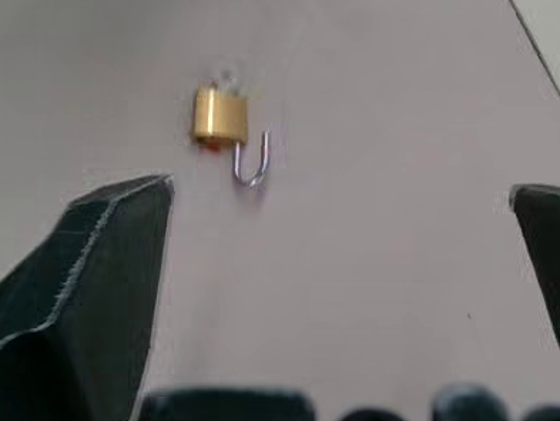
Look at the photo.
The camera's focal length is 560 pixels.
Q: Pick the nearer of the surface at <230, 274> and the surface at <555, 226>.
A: the surface at <555, 226>
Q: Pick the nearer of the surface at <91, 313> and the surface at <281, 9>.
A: the surface at <91, 313>
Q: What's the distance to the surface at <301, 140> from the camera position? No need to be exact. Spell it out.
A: twenty-six centimetres
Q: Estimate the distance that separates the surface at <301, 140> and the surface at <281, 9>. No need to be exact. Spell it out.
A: eight centimetres
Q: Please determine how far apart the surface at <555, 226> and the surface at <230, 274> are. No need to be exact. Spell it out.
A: fifteen centimetres
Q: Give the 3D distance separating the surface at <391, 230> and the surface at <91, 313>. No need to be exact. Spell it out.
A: twenty centimetres
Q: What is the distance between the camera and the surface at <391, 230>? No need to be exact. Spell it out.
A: twenty-five centimetres
